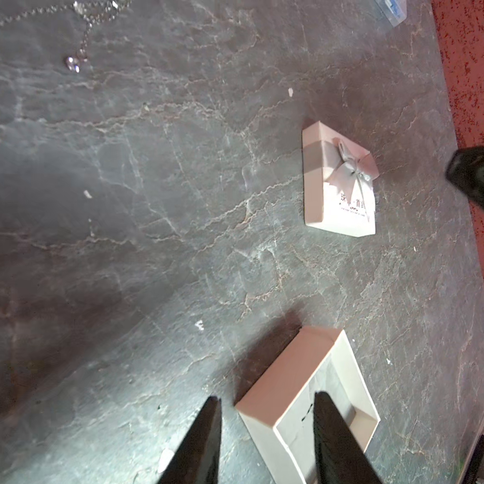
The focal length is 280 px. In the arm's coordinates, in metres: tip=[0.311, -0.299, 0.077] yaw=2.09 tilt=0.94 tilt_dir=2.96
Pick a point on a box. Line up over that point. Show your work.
Box: pixel (317, 363)
Where the gripper would land: (183, 374)
Error right in the picture ≈ 0.064 m
Error up in the picture ≈ 0.001 m
Picture right, in the arm's axes = (cos(yaw), sin(yaw)) = (cos(2.09), sin(2.09)) = (-0.496, 0.868)
Picture up, in the arm's axes = (-sin(yaw), cos(yaw)) = (-0.868, -0.496)
Move = error right × picture right + error up × picture up = 0.064 × (-0.496, 0.868) + 0.001 × (-0.868, -0.496) = (-0.033, 0.055) m
New position = tip + move = (0.311, -0.299) + (-0.033, 0.055) = (0.278, -0.244) m
Distance to move = √((-0.033)² + 0.055²) = 0.064 m
Lined up before the move (within 0.02 m)? 0.064 ≥ 0.02, so no
